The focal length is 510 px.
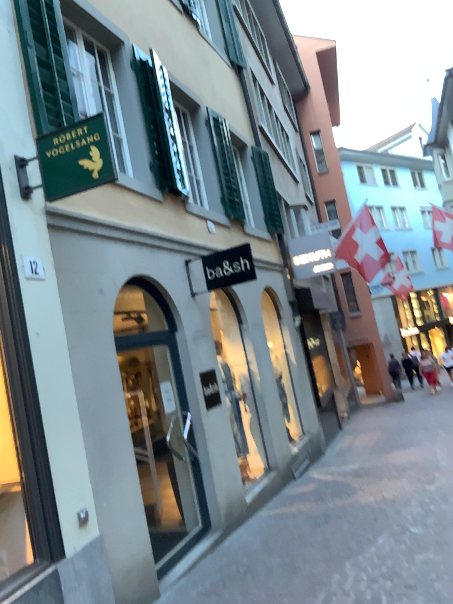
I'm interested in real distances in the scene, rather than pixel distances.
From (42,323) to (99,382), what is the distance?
2.35ft

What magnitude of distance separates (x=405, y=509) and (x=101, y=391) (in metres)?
3.04

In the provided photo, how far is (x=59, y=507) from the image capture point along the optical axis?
314 cm

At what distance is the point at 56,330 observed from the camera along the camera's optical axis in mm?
3480

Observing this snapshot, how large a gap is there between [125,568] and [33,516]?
0.96 meters

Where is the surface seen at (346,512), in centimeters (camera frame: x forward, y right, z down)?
(495, 118, 210)

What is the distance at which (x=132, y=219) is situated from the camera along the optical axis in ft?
15.5

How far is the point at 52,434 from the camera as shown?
3.22 metres

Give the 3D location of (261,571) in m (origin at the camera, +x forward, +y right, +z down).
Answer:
(3.98, 0.29, 2.15)

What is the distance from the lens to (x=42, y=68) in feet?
13.1

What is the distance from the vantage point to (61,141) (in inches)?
134

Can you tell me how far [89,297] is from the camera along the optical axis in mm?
3979

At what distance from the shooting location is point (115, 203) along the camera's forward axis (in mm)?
4750

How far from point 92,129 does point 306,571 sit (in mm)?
3539

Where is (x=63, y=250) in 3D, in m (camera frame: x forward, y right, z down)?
(3.78, -1.20, -0.34)

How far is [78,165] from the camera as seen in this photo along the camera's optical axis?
11.0 ft

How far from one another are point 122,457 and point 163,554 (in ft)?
3.68
